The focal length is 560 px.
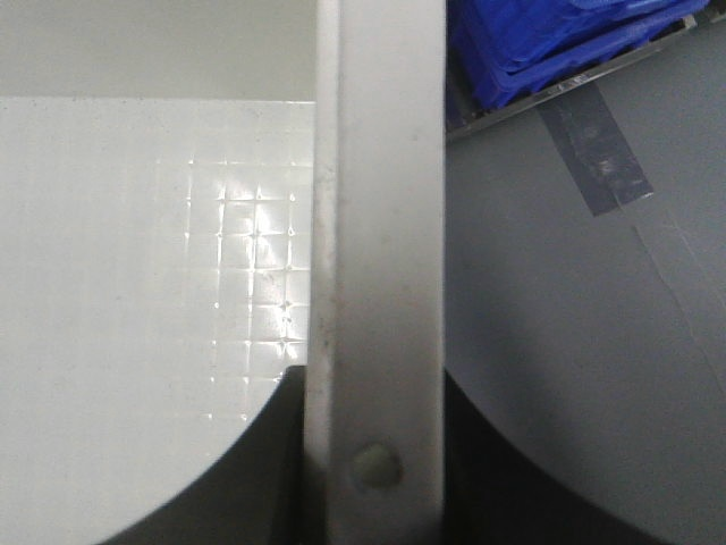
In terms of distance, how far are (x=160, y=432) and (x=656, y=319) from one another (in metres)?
0.95

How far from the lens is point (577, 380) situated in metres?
1.05

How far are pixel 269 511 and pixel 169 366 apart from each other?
435 millimetres

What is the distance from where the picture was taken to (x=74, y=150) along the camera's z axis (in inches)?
20.47

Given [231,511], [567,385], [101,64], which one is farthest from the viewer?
[567,385]

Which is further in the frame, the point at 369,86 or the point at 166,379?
the point at 166,379

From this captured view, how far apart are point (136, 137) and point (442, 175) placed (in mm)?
489

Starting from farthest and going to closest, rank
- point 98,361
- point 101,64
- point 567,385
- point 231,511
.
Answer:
point 567,385 → point 98,361 → point 101,64 → point 231,511

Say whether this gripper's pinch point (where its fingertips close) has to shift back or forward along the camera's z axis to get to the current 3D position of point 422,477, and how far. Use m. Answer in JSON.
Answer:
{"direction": "back", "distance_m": 0.049}

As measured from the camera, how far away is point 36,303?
1.733 feet

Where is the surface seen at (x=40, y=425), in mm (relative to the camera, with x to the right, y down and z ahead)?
(-287, 152, 502)

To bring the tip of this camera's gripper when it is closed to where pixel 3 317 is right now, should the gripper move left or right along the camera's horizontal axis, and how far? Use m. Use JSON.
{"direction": "left", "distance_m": 0.241}

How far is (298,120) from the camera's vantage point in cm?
57.5

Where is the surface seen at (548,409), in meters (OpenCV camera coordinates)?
(0.341, 0.286, 1.044)

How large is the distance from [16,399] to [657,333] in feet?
3.38

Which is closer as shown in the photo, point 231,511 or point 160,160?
point 231,511

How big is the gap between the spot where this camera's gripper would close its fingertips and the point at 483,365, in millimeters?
968

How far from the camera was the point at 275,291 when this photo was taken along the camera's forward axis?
0.50 metres

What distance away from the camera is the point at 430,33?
0.08 meters

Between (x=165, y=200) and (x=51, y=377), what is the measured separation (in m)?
0.20

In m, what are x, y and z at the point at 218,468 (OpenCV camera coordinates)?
(-0.020, 0.029, 0.076)

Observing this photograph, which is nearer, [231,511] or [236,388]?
[231,511]

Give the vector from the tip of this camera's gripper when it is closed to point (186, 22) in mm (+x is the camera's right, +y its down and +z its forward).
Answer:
(-82, -138, 142)

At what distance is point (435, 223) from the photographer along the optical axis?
74 mm

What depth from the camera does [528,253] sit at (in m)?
1.08

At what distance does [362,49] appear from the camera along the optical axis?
0.08 meters

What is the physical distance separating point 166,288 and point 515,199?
771 mm
